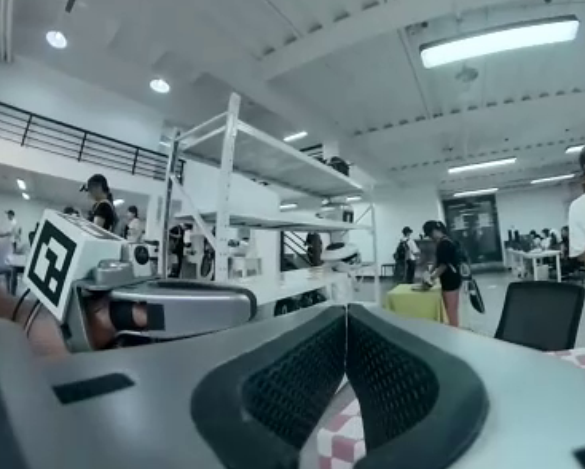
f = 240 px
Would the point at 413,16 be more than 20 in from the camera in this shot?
yes
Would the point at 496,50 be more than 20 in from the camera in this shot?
yes
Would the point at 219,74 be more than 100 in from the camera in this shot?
no
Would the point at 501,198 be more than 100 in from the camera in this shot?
yes
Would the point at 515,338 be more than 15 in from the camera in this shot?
yes
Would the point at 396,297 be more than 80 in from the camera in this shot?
yes
